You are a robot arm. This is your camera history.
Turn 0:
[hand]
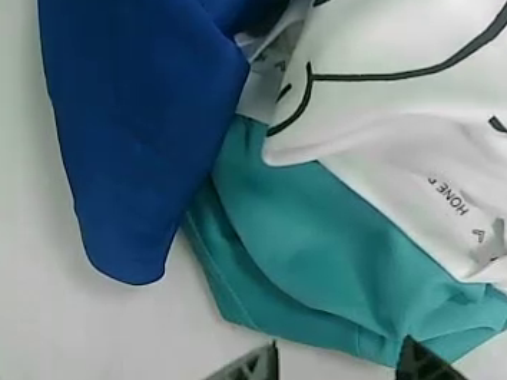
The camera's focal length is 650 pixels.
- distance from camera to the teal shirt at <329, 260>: 9.6 inches
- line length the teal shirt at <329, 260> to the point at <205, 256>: 2.4 inches
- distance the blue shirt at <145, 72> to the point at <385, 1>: 3.7 inches
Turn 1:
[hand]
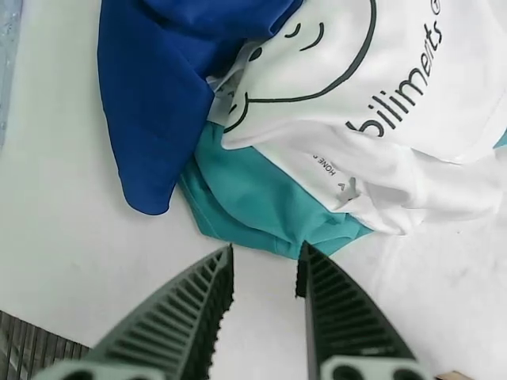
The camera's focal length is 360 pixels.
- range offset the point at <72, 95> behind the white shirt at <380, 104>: 5.4 inches
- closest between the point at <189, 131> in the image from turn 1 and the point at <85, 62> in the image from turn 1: the point at <189, 131> in the image from turn 1
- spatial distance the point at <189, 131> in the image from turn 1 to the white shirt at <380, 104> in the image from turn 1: 4.7 inches
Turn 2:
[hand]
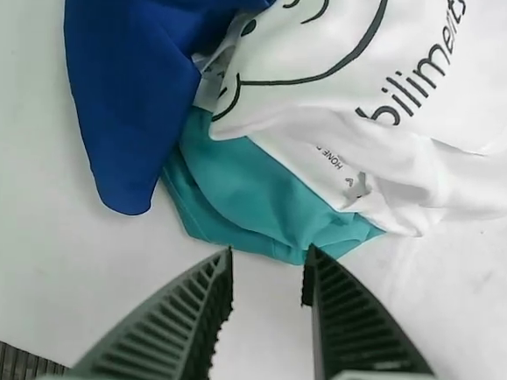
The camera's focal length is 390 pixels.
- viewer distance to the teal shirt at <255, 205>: 9.4 inches
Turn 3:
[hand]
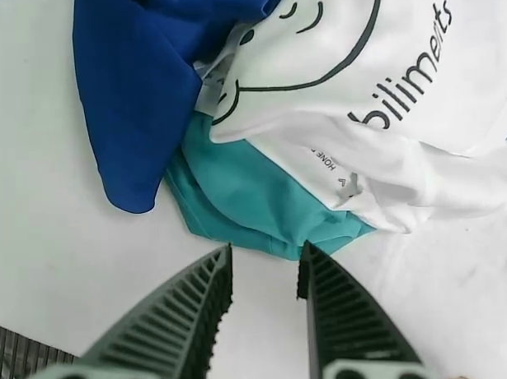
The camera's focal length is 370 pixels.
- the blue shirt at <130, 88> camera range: 8.7 inches
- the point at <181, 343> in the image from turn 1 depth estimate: 3.3 inches
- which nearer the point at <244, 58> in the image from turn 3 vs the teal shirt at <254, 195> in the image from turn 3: the point at <244, 58> in the image from turn 3
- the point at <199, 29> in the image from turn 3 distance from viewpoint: 8.2 inches
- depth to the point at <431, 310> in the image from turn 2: 9.8 inches
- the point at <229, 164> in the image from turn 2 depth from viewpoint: 9.4 inches
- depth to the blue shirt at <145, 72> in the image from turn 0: 9.5 inches
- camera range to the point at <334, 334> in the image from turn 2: 3.6 inches
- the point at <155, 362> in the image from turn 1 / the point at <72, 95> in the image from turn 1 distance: 11.8 inches
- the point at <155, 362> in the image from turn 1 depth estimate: 3.1 inches
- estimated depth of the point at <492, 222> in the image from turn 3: 9.2 inches
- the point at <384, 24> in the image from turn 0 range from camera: 7.2 inches
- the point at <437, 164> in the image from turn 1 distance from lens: 8.1 inches
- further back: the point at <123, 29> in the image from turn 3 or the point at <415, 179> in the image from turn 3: the point at <123, 29> in the image from turn 3
